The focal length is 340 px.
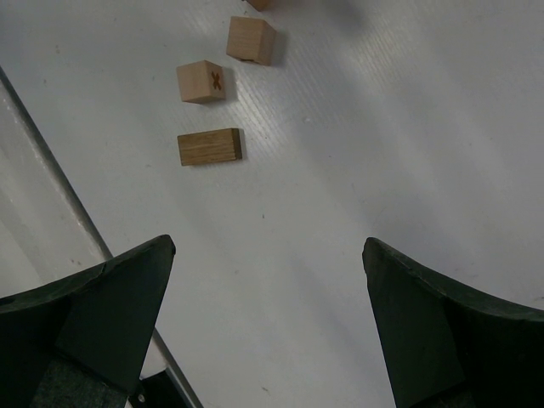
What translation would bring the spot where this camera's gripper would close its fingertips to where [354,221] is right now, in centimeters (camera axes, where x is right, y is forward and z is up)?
(7.2, 14.9, 0.1)

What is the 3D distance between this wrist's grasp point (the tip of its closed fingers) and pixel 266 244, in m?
0.181

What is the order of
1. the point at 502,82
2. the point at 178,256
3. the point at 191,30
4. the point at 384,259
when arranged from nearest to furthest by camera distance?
the point at 384,259, the point at 502,82, the point at 191,30, the point at 178,256

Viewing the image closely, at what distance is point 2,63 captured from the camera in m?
0.387

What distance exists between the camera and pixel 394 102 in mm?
270

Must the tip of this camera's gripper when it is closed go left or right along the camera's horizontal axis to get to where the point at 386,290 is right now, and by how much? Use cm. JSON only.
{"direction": "right", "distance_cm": 4.3}

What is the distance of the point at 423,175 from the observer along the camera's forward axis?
0.898 feet

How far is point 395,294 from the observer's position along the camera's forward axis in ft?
0.351

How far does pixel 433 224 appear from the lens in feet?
0.914

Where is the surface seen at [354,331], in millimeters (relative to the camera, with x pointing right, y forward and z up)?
(72, 318, -123)

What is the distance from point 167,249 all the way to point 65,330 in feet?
0.226

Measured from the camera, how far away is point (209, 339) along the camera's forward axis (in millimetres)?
373

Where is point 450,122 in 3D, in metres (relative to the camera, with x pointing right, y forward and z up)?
(0.135, 0.260, 0.062)

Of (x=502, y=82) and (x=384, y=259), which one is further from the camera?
(x=502, y=82)

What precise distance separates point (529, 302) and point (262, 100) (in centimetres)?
28.0

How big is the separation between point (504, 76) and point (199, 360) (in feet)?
1.323

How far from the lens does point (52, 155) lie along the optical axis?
39.4 cm

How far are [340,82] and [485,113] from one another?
11.4 centimetres

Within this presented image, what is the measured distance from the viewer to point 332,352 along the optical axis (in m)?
0.329

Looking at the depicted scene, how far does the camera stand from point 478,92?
0.251m

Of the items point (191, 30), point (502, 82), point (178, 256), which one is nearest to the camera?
point (502, 82)

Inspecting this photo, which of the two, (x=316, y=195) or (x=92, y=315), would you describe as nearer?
(x=92, y=315)

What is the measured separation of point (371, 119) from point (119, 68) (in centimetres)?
25.9

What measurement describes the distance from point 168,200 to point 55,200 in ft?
0.514

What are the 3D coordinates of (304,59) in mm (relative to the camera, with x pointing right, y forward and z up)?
(22, 285, 123)

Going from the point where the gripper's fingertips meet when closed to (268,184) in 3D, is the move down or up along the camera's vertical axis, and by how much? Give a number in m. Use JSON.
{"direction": "up", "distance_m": 0.035}

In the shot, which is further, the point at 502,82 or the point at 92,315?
the point at 502,82
